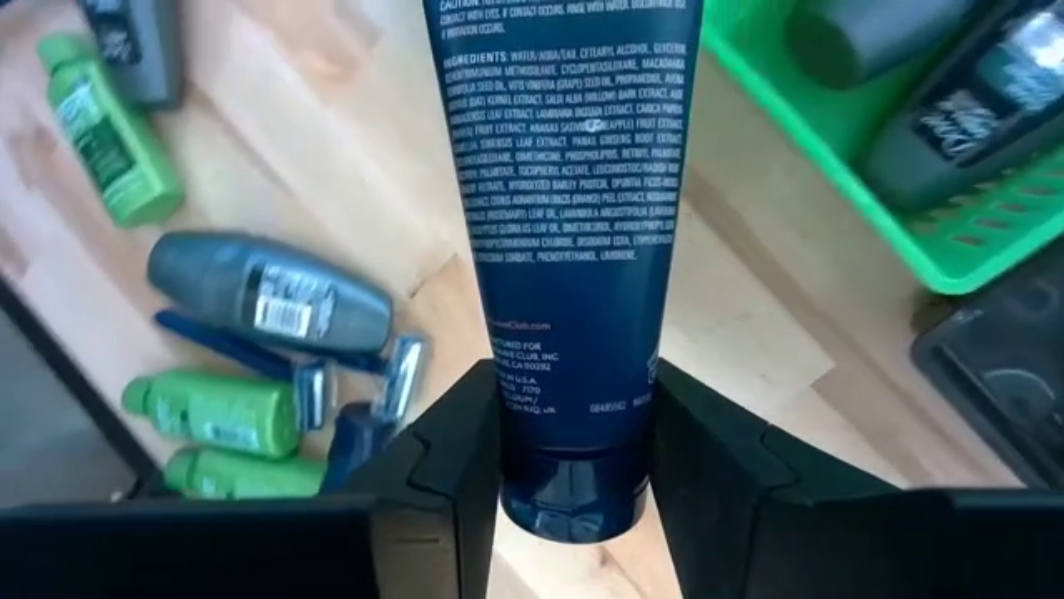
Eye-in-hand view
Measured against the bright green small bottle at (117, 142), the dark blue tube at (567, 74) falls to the right in the image.
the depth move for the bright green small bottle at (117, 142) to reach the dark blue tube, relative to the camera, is closer
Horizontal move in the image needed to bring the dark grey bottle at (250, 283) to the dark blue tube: right.
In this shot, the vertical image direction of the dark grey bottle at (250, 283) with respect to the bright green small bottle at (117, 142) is down.
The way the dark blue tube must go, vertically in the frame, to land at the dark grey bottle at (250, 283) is down.
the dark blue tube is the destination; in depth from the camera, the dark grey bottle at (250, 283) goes closer
